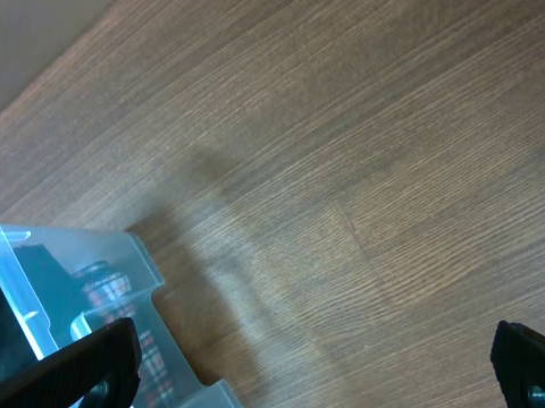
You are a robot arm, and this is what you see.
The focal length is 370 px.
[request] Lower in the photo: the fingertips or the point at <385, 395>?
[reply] The point at <385, 395>.
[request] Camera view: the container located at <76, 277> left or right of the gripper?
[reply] Left.
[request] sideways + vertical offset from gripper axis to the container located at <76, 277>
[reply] 0.194 meters left and 0.100 meters down.
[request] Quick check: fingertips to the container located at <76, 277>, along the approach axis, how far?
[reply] 0.161 meters.
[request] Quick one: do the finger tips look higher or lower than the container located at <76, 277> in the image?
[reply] Lower.
